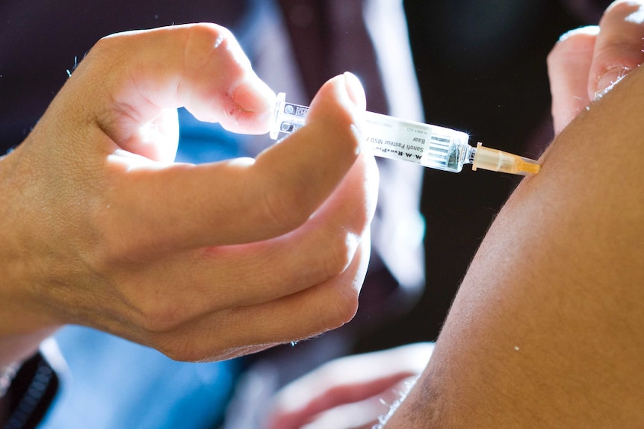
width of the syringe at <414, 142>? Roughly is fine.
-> 11 mm
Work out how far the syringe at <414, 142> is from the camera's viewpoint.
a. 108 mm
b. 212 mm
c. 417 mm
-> b
